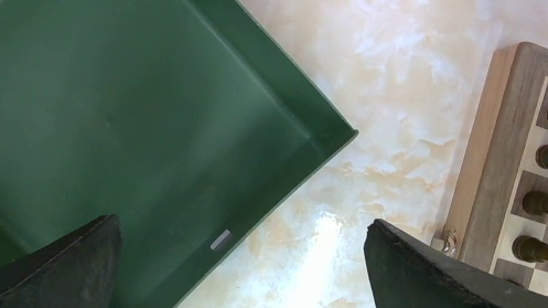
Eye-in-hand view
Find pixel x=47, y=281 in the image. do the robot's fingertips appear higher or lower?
In the image, the robot's fingertips appear higher than pixel x=47, y=281.
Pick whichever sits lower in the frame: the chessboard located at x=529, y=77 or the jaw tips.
In the frame, the jaw tips appear lower than the chessboard located at x=529, y=77.
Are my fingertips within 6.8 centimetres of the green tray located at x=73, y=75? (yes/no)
No
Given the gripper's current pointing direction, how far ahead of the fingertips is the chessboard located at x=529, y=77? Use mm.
I'd say 152 millimetres.
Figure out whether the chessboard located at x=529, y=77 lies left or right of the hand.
I'm going with right.
